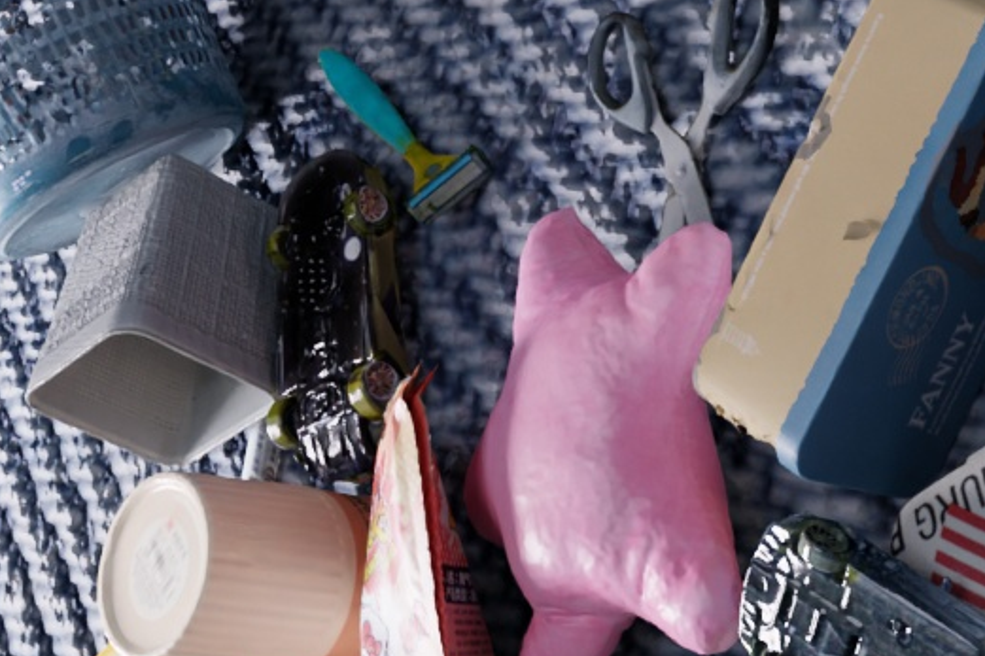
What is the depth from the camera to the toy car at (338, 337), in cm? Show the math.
Edge pixels: (338, 151), (334, 483)
Physical size across the view ≈ 15.4 cm
Size in pixels = √((338 − 334)² + (483 − 151)²) = 332 px
Focal length ≈ 1730 px
Depth = focal length × physical size / size in pixels = 1730 × 15.4 / 332 = 80.2 cm
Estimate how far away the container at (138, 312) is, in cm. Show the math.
Edge pixels: (170, 156), (170, 466)
Physical size across the view ≈ 15.0 cm
Size in pixels = 466 − 156 = 310 px
Depth = focal length × physical size / size in pixels = 1730 × 15.0 / 310 = 83.7 cm
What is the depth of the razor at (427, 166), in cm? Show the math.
Edge pixels: (329, 47), (434, 217)
Physical size across the view ≈ 9.6 cm
Size in pixels = √((434 − 329)² + (217 − 47)²) = 200 px
Depth = focal length × physical size / size in pixels = 1730 × 9.6 / 200 = 83.0 cm
